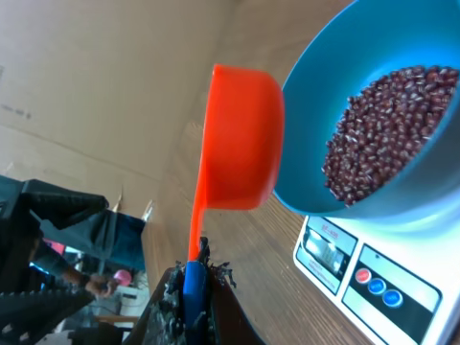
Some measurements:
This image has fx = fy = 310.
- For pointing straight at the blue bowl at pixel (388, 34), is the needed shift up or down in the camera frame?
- up
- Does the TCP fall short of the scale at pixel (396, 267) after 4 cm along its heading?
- yep
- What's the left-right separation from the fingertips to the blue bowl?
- right: 14.3 cm
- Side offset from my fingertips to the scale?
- right: 14.1 cm
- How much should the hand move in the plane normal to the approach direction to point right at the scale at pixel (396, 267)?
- right: 14.1 cm / down: 8.8 cm
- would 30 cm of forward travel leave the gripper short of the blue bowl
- nope
